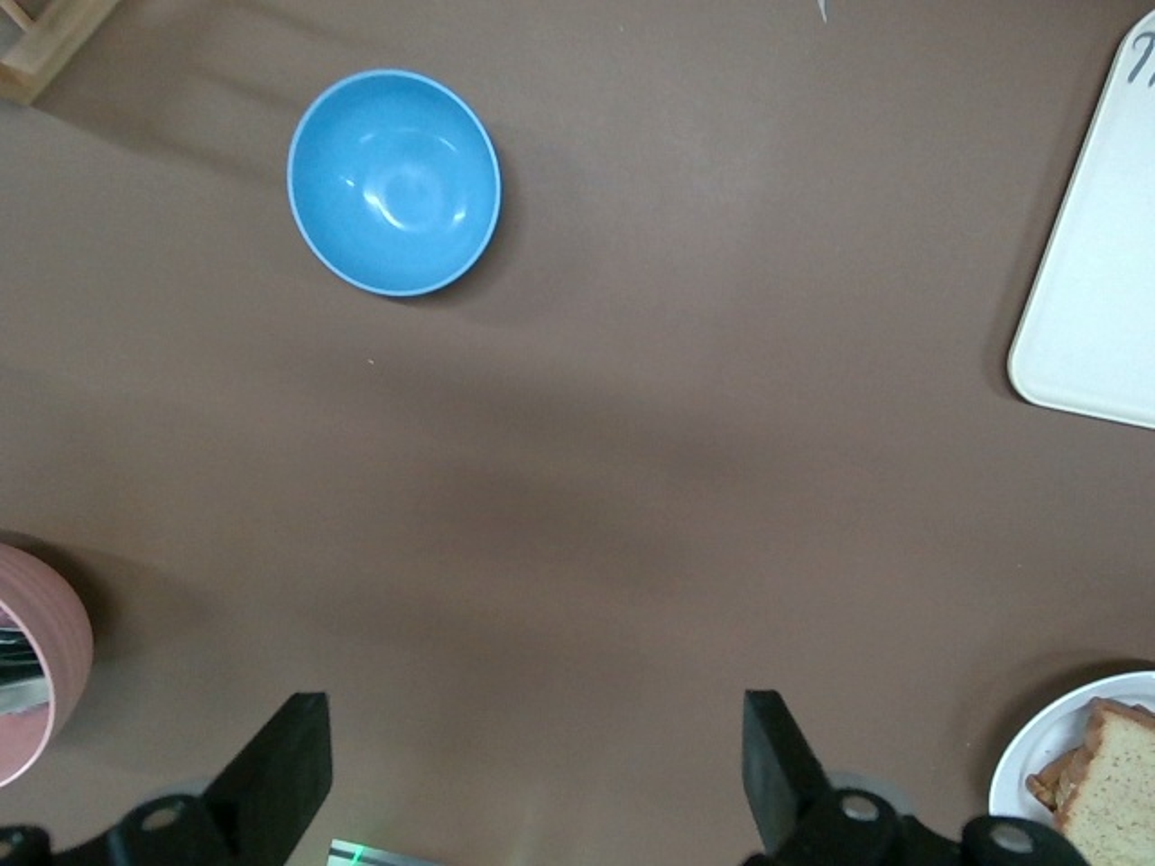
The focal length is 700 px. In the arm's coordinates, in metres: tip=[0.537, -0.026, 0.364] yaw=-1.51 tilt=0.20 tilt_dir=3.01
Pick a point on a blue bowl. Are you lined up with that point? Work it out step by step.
Blue bowl: at (394, 175)
Where the gripper would land: (587, 385)
Offset right in the picture: about -0.127 m
Offset up in the picture: about 0.149 m
Picture right, in the arm's axes = (cos(yaw), sin(yaw)) = (cos(-1.51), sin(-1.51)) = (0.061, -0.998)
Picture up, in the arm's axes = (-sin(yaw), cos(yaw)) = (0.998, 0.061)
Move = offset right * picture right + offset up * picture up = -0.127 * (0.061, -0.998) + 0.149 * (0.998, 0.061) = (0.141, 0.136) m
Goal = tip + move = (0.537, -0.026) + (0.141, 0.136) = (0.678, 0.110) m
Length of the move = sqrt(0.141^2 + 0.136^2) = 0.196 m
Lined up (within 0.02 m)? 0.196 >= 0.02, so no
